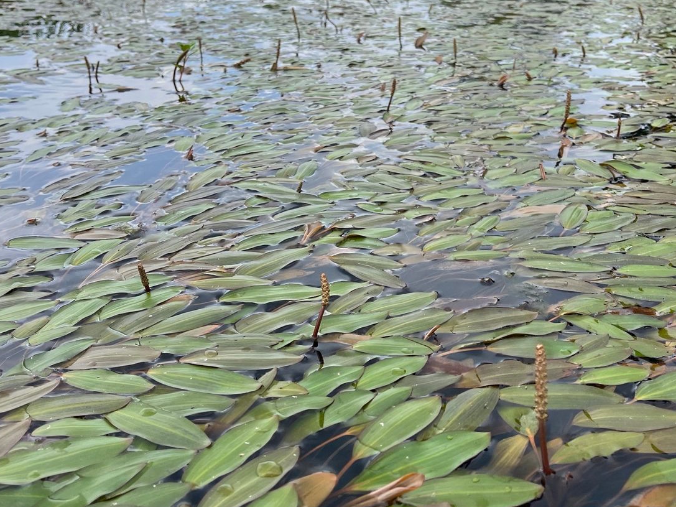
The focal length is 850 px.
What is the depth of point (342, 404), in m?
0.514
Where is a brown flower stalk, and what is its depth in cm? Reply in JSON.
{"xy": [542, 406], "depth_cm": 40.1}
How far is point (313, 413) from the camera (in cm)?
51.0
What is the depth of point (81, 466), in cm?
46.8
